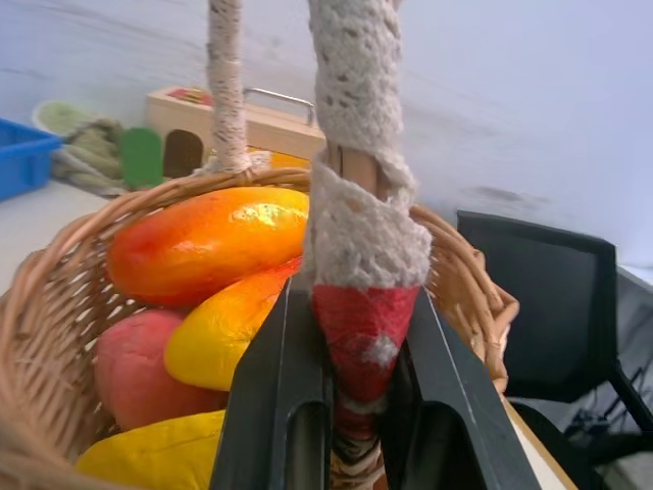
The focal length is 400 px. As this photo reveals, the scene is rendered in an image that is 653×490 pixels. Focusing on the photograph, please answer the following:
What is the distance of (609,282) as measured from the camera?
857 millimetres

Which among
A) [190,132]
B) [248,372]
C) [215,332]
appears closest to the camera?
[248,372]

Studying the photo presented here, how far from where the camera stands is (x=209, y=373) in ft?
0.47

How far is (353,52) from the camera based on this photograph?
0.06 meters

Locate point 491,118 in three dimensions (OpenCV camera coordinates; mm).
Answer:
(344, -252, 805)

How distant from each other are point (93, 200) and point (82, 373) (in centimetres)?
42.8

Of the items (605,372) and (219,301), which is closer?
(219,301)

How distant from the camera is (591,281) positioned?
0.86m

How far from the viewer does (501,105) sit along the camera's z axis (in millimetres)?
797

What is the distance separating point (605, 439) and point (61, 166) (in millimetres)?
1105

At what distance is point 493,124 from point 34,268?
83.9cm

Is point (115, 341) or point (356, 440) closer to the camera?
point (356, 440)

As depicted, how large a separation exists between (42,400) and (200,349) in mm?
62

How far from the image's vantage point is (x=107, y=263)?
0.20 metres

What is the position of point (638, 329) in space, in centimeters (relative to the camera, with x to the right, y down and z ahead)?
(71.7, 19.2, 89.7)

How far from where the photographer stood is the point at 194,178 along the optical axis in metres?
0.23

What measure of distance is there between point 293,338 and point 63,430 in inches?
5.73

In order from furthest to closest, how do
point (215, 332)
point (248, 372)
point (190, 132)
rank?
point (190, 132) → point (215, 332) → point (248, 372)

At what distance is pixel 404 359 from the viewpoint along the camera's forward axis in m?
0.06

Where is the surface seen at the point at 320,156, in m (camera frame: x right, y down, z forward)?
(0.000, -0.014, 0.062)

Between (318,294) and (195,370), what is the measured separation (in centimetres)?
10.8

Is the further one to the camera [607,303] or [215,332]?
[607,303]

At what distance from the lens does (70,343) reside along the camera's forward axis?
17.5 cm
